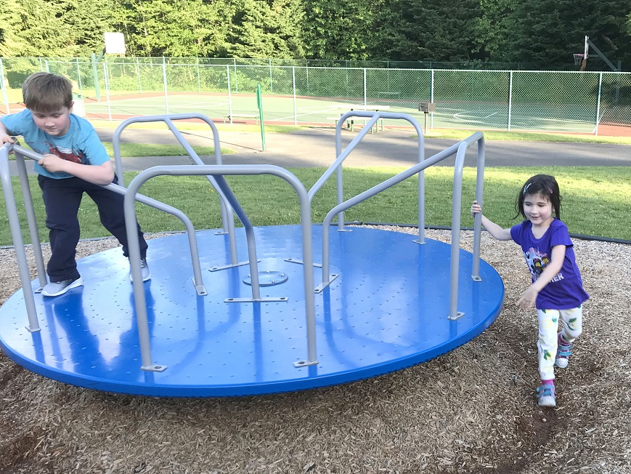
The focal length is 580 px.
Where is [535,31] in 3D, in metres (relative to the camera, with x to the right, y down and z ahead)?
(10.87, -10.13, 28.50)

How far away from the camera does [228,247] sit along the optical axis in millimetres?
4195

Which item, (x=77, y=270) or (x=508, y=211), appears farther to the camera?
(x=508, y=211)

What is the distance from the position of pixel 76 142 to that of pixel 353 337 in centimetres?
173

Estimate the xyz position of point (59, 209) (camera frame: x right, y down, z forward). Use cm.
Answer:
(-142, -15, 320)

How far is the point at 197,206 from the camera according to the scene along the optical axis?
6.98m

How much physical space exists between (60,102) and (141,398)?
5.01 ft

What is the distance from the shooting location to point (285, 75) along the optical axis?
2899 cm

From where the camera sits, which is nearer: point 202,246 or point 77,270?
point 77,270

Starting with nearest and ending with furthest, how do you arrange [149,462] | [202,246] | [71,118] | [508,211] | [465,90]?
1. [149,462]
2. [71,118]
3. [202,246]
4. [508,211]
5. [465,90]

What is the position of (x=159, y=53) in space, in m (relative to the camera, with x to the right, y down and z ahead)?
(-10.64, -12.49, 39.47)

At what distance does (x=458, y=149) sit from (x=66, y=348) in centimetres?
200

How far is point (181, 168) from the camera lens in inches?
81.0

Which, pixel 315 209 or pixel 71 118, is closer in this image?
pixel 71 118

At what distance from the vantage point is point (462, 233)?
577cm

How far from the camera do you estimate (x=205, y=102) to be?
2689cm

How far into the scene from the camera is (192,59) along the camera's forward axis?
30.9m

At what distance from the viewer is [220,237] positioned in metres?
4.47

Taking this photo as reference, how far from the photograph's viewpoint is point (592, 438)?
263 cm

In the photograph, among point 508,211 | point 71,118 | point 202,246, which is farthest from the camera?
point 508,211

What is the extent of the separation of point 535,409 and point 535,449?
1.03 ft

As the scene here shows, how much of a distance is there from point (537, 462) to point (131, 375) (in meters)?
1.78

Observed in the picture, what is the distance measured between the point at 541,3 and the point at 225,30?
63.9ft
